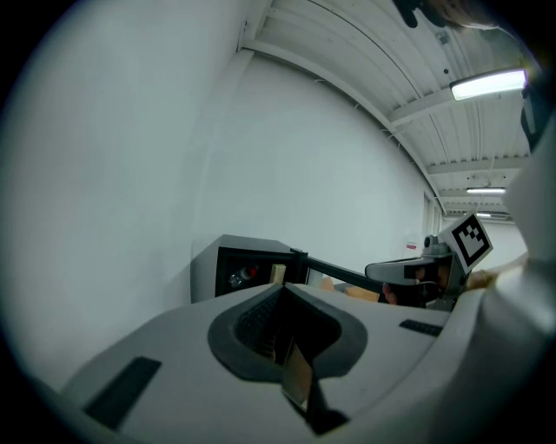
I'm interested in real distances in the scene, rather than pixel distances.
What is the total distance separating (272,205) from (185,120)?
759 mm

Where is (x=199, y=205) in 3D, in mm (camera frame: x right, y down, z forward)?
(-502, -85, 727)

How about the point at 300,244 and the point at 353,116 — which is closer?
the point at 300,244

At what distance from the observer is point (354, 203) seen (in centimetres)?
121.6

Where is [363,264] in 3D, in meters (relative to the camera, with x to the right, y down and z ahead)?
(0.946, 0.521, 1.322)

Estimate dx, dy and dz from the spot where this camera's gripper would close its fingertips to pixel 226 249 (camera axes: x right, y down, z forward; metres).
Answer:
(-0.222, 0.062, 0.373)

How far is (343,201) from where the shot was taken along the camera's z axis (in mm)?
1155

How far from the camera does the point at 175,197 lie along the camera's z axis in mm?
626

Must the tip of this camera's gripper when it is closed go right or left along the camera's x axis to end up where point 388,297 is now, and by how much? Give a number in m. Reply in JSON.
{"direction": "right", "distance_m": 0.167}

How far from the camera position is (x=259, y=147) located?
0.85m

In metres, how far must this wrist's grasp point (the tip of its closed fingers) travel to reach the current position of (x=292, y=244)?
0.89

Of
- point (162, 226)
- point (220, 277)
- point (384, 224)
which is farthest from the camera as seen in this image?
point (384, 224)

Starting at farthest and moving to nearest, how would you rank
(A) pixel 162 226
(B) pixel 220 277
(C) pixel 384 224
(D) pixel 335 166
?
(C) pixel 384 224 > (D) pixel 335 166 > (A) pixel 162 226 > (B) pixel 220 277

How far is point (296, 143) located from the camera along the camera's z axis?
96.0cm

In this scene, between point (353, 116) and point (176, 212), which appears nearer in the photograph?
point (176, 212)

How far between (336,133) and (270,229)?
1.14 m

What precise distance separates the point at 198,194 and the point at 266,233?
0.50 m

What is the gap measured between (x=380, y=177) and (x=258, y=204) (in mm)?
1558

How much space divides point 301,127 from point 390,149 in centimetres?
163.7

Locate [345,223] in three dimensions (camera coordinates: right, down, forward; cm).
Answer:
(60.8, 3.3, 117.3)

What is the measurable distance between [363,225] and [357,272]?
108.5 cm

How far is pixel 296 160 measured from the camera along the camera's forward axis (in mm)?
965

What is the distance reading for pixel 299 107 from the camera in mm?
956

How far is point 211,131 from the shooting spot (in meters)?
0.69

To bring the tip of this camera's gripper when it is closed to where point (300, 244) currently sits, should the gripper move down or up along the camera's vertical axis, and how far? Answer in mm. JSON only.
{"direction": "down", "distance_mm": 136}

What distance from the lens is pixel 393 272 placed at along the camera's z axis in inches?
5.56

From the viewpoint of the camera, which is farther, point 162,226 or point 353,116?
point 353,116
